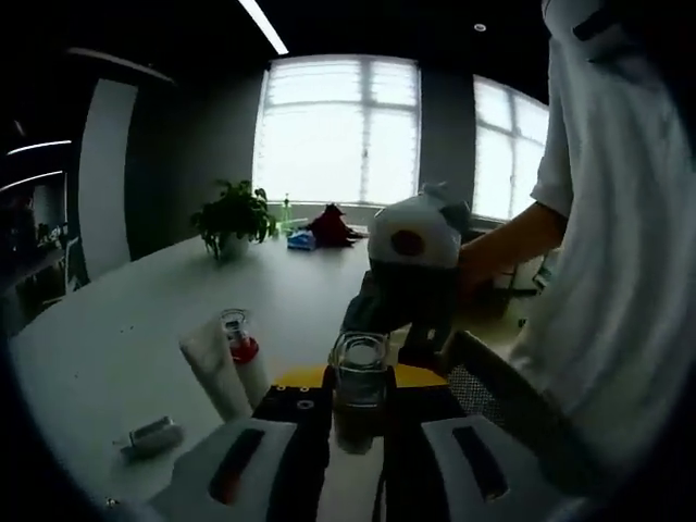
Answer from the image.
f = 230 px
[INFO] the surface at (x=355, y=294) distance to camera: 669 millimeters
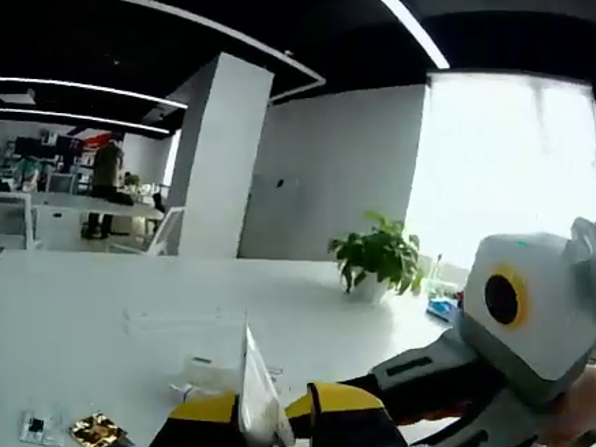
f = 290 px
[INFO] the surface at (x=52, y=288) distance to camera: 544 millimeters
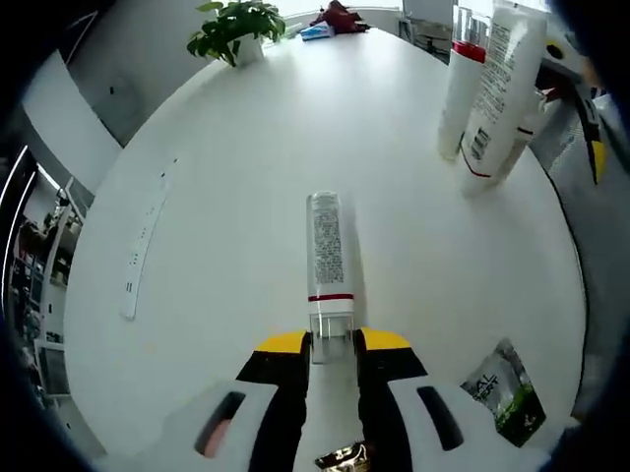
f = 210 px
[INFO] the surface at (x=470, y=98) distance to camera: 112 millimeters
